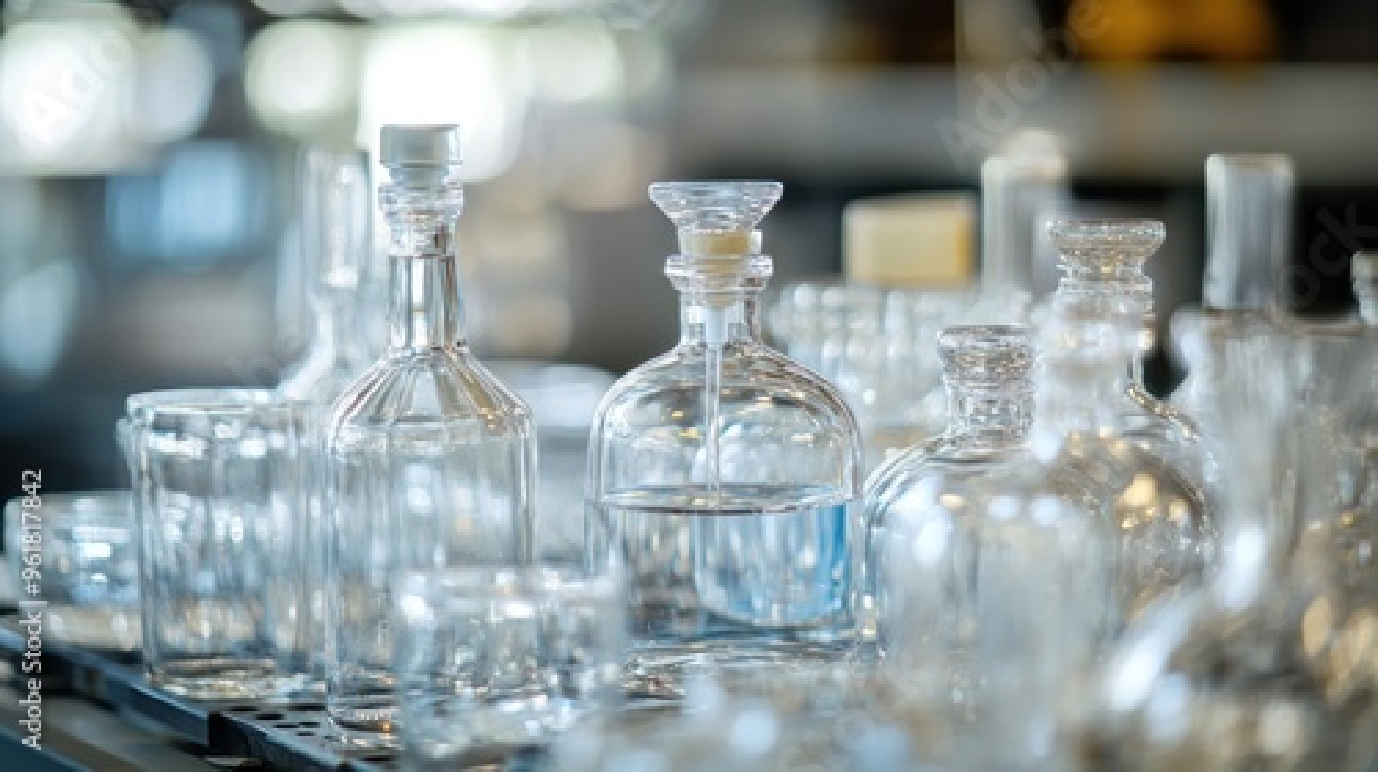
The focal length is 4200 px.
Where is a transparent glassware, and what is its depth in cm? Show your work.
Pixel: (414, 439)
Opposite edges: (387, 743), (447, 130)
Span in the image = sqrt((447 - 387)^2 + (743 - 130)^2) = 616 px
Real span: about 19.8 cm
Depth = focal length * real span / span in the image = 4200 * 19.8 / 616 = 135.0 cm
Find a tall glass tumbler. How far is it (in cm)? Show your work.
Pixel: (219, 539)
Opposite edges: (208, 390), (230, 698)
Span in the image = sqrt((230 - 208)^2 + (698 - 390)^2) = 309 px
Real span: about 10.7 cm
Depth = focal length * real span / span in the image = 4200 * 10.7 / 309 = 145.4 cm
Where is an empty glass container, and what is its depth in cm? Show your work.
Pixel: (1134, 417)
Opposite edges: (1092, 221), (1169, 591)
Span in the image = sqrt((1169 - 1092)^2 + (591 - 221)^2) = 378 px
Real span: about 11.9 cm
Depth = focal length * real span / span in the image = 4200 * 11.9 / 378 = 132.2 cm
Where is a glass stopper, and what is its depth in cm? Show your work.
Pixel: (717, 213)
Opposite edges: (651, 199), (764, 216)
Span in the image = sqrt((764 - 651)^2 + (216 - 199)^2) = 114 px
Real span: about 3.6 cm
Depth = focal length * real span / span in the image = 4200 * 3.6 / 114 = 132.6 cm
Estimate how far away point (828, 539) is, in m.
1.359
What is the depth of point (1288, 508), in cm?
115.4
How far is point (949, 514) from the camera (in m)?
1.273
